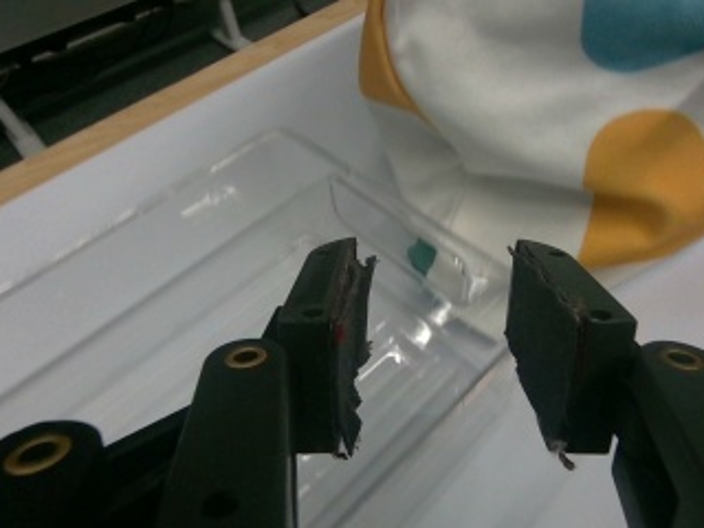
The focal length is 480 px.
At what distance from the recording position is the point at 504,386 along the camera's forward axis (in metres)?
0.22

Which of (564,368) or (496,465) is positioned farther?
(496,465)

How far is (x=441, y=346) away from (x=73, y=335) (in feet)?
0.66

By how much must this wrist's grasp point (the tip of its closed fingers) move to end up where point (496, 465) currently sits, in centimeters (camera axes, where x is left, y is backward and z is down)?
(-4.2, -8.6, 7.8)

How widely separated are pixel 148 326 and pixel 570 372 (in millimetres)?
244

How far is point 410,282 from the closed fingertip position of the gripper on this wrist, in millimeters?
152

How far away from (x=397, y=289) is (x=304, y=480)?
0.11 metres

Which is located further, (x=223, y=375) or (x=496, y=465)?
(x=496, y=465)

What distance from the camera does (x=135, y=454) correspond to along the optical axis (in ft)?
0.22

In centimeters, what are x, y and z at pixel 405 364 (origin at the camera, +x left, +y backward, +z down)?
(-2.7, -23.4, 4.9)

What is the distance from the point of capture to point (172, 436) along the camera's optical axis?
0.228 ft

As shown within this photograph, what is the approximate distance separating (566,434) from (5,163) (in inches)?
70.09

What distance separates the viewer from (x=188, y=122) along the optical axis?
1.280ft

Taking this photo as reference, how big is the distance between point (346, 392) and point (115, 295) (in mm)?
243

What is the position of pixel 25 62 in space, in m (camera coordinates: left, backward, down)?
(1.149, -1.780, -0.712)

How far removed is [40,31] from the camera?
4.880 ft

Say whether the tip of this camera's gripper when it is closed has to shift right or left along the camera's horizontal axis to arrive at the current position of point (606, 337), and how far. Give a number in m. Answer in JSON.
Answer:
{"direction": "right", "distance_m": 0.020}

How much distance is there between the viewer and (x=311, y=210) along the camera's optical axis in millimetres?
310

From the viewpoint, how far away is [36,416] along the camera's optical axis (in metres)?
0.24

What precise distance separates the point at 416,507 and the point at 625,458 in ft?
0.47

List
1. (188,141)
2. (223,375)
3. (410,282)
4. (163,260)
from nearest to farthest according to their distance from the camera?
(223,375), (410,282), (163,260), (188,141)

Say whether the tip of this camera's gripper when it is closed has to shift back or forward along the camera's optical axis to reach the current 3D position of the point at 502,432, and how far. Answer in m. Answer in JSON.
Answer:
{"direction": "forward", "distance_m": 0.093}

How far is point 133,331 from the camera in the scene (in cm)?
26.9

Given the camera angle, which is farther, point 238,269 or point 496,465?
point 238,269

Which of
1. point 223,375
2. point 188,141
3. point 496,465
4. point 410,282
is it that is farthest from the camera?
point 188,141

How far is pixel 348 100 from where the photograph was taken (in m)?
0.38

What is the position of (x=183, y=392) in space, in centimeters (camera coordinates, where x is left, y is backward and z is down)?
(8.2, -24.1, 6.3)
